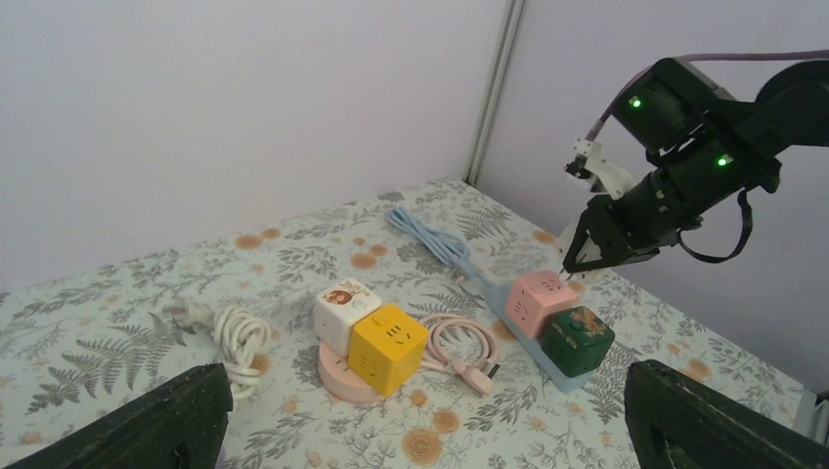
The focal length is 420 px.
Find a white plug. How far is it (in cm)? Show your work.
Position in the image: (346, 302)
Edges: (322, 340), (360, 283)
Size in pixels = √((360 - 322)² + (340 - 283)²) = 69 px
Physical size ≈ 7.5 cm
Depth = focal length × physical size / size in pixels = 420 × 7.5 / 69 = 45.7 cm
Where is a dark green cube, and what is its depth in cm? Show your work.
Position in the image: (577, 339)
Edges: (552, 315), (599, 363)
Size in pixels = √((599 - 552)² + (363 - 315)²) = 67 px
Physical size ≈ 7.7 cm
Depth = focal length × physical size / size in pixels = 420 × 7.7 / 67 = 48.3 cm
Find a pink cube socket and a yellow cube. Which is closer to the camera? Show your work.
Pink cube socket: pixel (543, 295), depth ≈ 52.5 cm
Yellow cube: pixel (389, 336), depth ≈ 42.7 cm
Depths: 42.7 < 52.5
Answer: yellow cube
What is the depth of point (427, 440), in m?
0.434
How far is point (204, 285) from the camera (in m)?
0.563
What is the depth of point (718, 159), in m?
0.341
